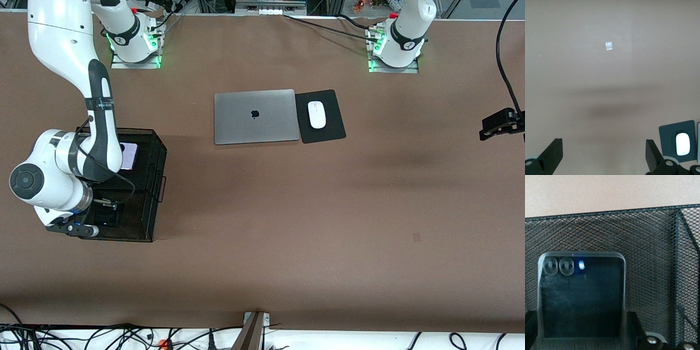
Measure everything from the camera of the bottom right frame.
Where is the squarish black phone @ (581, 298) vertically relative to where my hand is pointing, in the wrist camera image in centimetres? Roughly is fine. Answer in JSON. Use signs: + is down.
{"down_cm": -2}
